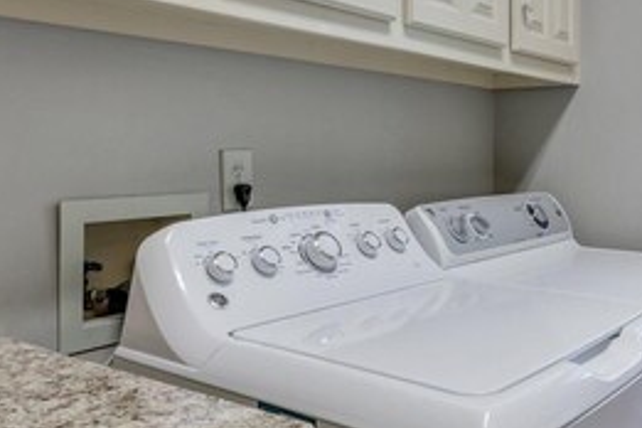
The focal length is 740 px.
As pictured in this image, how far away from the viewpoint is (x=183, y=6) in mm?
1054

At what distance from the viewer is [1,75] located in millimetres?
1208

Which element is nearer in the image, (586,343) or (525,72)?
(586,343)

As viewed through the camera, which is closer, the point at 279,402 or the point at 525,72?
the point at 279,402

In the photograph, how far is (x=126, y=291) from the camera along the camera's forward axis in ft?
4.58

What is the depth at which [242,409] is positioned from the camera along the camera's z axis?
2.75ft

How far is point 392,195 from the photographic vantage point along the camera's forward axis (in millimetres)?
1912

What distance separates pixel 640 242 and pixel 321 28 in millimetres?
1253

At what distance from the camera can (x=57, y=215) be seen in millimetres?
1274

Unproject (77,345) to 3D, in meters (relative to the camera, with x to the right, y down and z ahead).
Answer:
(-0.38, 0.21, 1.32)

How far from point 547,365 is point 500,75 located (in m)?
1.36

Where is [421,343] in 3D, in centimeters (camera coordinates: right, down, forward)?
(14, 18, 104)

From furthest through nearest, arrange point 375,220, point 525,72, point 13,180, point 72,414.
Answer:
1. point 525,72
2. point 375,220
3. point 13,180
4. point 72,414

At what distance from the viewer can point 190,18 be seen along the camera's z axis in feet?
4.19

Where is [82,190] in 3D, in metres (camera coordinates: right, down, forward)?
(-0.38, -0.04, 1.31)

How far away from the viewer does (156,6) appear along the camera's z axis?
106 cm

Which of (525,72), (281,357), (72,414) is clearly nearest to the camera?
(72,414)

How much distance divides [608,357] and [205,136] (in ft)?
2.82

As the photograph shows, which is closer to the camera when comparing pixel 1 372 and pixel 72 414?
pixel 72 414

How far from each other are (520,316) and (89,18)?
83 centimetres

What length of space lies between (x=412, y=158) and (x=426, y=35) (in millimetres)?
553

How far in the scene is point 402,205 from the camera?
194 centimetres

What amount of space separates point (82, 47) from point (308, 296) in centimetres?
55
